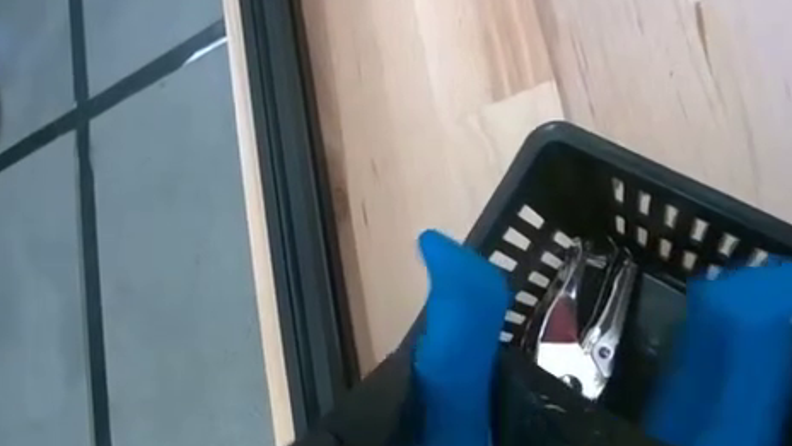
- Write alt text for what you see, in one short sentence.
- Blue gripper fingers hover over a black basket holding a silver hand tool on a wooden surface.
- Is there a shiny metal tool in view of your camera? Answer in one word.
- Yes
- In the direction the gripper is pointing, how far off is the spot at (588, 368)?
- 5.1cm
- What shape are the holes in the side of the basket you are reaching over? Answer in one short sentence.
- The holes are small rectangles.
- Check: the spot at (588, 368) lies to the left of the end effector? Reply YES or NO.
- NO
